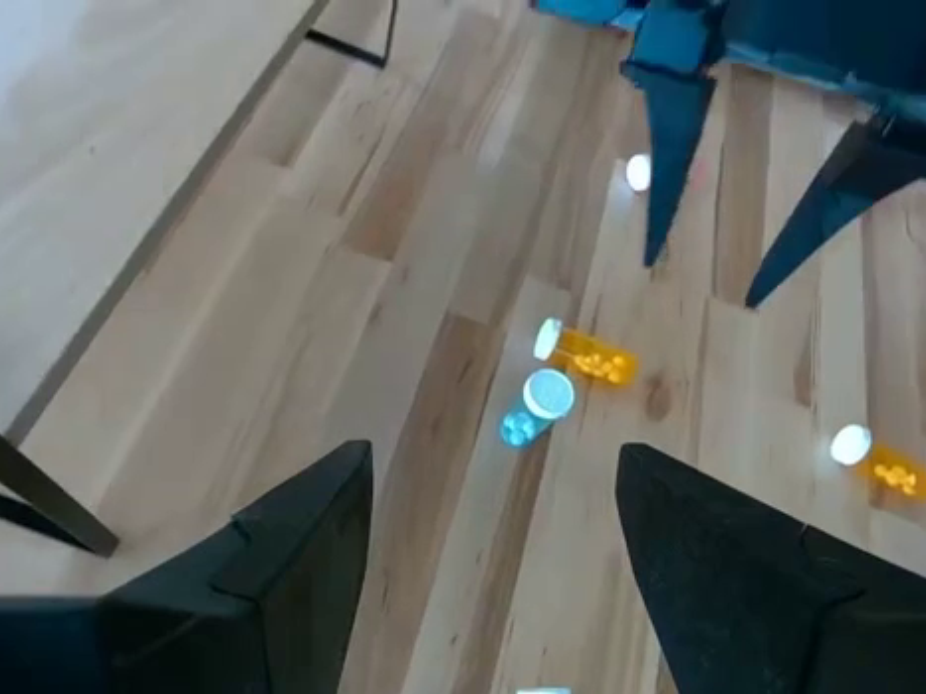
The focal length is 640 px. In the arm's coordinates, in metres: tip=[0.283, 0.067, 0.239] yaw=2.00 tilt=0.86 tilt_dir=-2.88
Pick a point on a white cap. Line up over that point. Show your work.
White cap: at (548, 387)
Where the gripper would land: (372, 629)
Gap right in the image: about 0.081 m
Gap up in the image: about 0.118 m
Image right, in the arm's axes = (cos(yaw), sin(yaw)) = (cos(2.00), sin(2.00)) = (-0.416, 0.909)
Image up, in the arm's axes = (-sin(yaw), cos(yaw)) = (-0.909, -0.416)
Move = gap right * image right + gap up * image up = 0.081 * (-0.416, 0.909) + 0.118 * (-0.909, -0.416) = (-0.141, 0.025) m
New position = tip + move = (0.283, 0.067) + (-0.141, 0.025) = (0.142, 0.092) m
Distance to move = sqrt((-0.141)^2 + 0.025^2) = 0.143 m
Lined up to begin with (within 0.02 m)? 0.143 >= 0.02, so no
